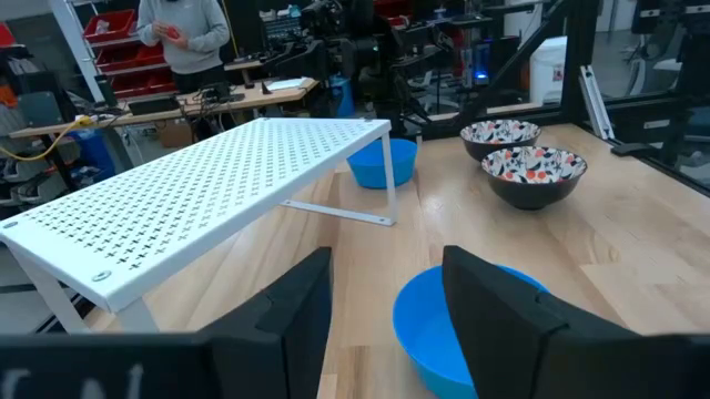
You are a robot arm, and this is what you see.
left or right from the jaws to the glossy blue bowl @ <425, 333>: Right.
sideways move to the speckled red-and-dark patterned bowl @ <536, 173>: 8.9 in right.
remaining stroke from the gripper tips to the speckled red-and-dark patterned bowl @ <536, 173>: 14.3 in.
fingers to the glossy blue bowl @ <425, 333> forward along the gripper's pointing direction: 5.7 in.
